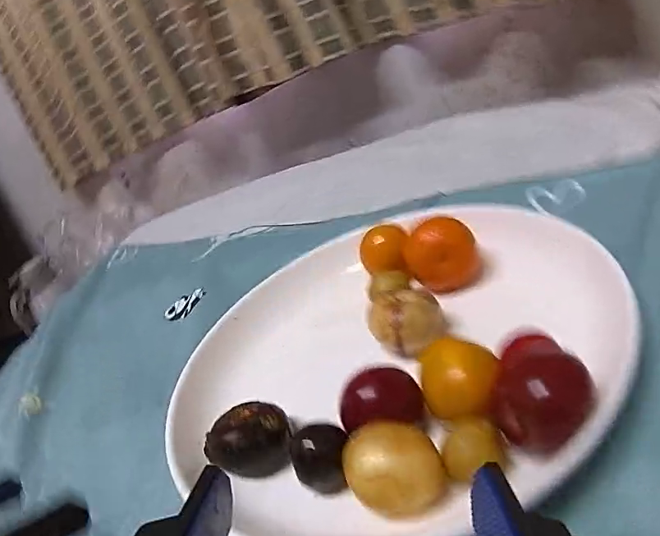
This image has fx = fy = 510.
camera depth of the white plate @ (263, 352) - 0.331 m
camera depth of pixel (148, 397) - 0.358 m
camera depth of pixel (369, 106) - 1.085 m
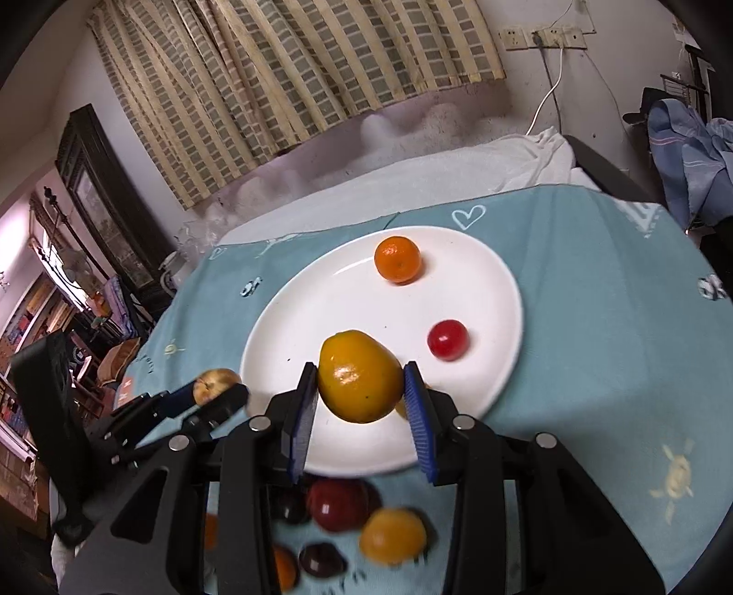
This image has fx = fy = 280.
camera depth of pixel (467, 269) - 0.248 m
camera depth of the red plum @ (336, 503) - 0.135 m
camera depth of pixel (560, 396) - 0.140 m
